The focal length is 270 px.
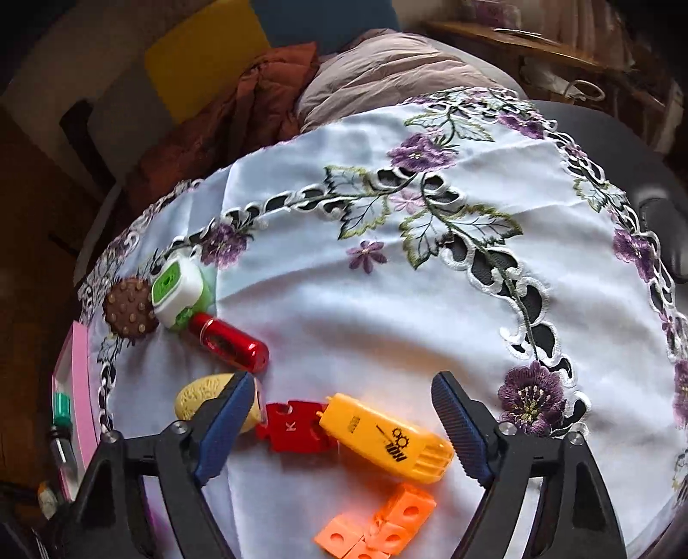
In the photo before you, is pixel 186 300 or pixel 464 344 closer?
pixel 464 344

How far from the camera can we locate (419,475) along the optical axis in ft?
0.32

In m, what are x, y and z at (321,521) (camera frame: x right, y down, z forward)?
(-0.013, 0.134, 0.119)

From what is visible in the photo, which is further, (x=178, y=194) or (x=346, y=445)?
(x=178, y=194)

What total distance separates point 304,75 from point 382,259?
1.640ft

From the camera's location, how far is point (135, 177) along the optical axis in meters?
0.52

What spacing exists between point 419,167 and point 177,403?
0.896 ft

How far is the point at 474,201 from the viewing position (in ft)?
0.59

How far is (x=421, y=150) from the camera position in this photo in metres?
0.21

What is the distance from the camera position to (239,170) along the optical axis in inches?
10.98

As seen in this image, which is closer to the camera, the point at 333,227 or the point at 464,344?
the point at 464,344

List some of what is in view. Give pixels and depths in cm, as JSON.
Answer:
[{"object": "yellow-orange whistle-shaped case", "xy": [383, 434], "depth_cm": 11.1}]

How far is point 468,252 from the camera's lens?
6.50 inches

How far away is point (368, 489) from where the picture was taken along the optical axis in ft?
0.41

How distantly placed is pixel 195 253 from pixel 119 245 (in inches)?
8.91

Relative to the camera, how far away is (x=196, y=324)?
177 millimetres

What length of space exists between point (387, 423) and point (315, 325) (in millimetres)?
83

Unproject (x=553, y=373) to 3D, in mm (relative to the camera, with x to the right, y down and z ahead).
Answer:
(125, 43, 116)
